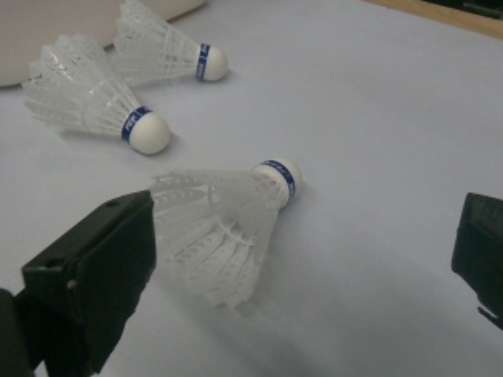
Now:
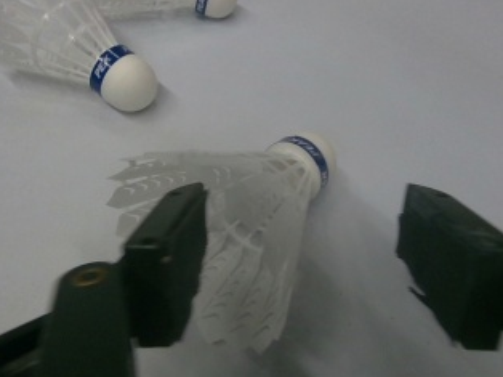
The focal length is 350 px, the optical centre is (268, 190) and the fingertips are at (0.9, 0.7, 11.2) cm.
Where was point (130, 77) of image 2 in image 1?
[150, 129]
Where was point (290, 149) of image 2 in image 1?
[266, 170]
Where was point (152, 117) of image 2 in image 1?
[167, 157]
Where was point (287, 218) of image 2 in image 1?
[260, 215]
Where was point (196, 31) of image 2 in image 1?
[197, 91]
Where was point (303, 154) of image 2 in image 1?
[275, 172]
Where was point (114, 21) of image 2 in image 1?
[135, 89]
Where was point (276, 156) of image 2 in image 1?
[255, 173]
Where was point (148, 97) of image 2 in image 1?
[163, 142]
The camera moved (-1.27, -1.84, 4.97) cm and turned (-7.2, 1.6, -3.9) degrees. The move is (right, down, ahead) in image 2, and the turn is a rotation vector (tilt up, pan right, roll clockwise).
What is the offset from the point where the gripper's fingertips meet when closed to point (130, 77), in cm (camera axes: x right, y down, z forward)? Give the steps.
In image 1: (150, 129)
Lens distortion: small, but there's too little parallax to triangulate reliably
Depth ≈ 15.2 cm
Right of the camera = (x - centre x) · depth / focal length = (130 - 268) · 15.2 / 350 = -6.0 cm
Down from the camera = (y - centre y) · depth / focal length = (77 - 190) · 15.2 / 350 = -4.9 cm
From the fingertips = (right, down, depth) - fingertips = (-6.0, -4.9, 15.2) - (0.9, 0.7, 11.2) = (-6.9, -5.6, 4.0) cm
Would the fingertips close on that exact spot? no
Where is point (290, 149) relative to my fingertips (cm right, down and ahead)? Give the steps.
In image 1: (266, 170)
Lens distortion: small
With the camera's turn undone = (266, 170) rotated by (7.2, -1.6, 3.9) degrees = (259, 125)
Parallax in x = 259 - 290 = -31 px
Pixels from centre = 259 - 268 = -9 px
Depth = (focal length · move right - pixels from centre · move ahead) / parallax = (350 · (-1.27) - (-9) · 4.97) / (-31) = (-444.5 - (-44.73)) / (-31) = -399.77 / (-31) = 12.9 cm
Right of the camera = (x - centre x) · depth / focal length = (290 - 268) · 12.9 / 350 = 0.8 cm
Down from the camera = (y - centre y) · depth / focal length = (149 - 190) · 12.9 / 350 = -1.5 cm
From the fingertips = (right, down, depth) - fingertips = (0.8, -1.5, 12.9) - (0.9, 0.7, 11.2) = (-0.1, -2.2, 1.7) cm
Would the fingertips close on that exact spot? no
